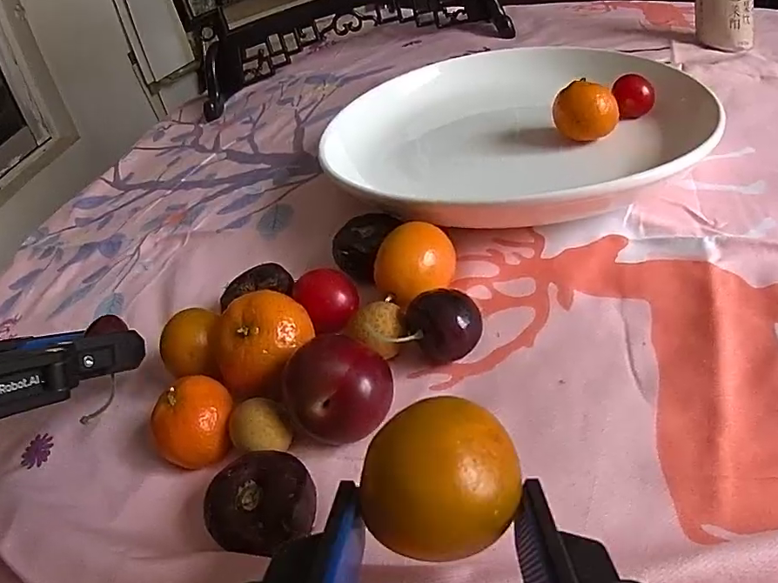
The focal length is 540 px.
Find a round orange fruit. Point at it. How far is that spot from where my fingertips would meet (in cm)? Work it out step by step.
Where the fingertips would meet: pixel (448, 508), depth ≈ 12.9 cm
Round orange fruit: pixel (441, 477), depth ≈ 10.5 cm
Ahead = object depth - fingertip depth = 10.5 - 12.9 = -2.4 cm
Right of the fingertips ≈ -0.2 cm
Down from the fingertips ≈ -1.3 cm
Total distance = √(ahead² + right² + down²) = √((-2.4)² + (-0.2)² + (-1.3)²) = 2.7 cm
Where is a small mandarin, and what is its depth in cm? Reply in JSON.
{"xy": [585, 110], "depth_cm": 28.2}
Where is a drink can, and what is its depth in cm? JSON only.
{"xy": [726, 6], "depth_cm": 39.3}
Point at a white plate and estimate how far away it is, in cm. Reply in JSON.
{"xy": [451, 140], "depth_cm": 34.2}
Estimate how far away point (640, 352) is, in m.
0.198
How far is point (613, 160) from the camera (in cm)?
28.7
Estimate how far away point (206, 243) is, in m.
0.329
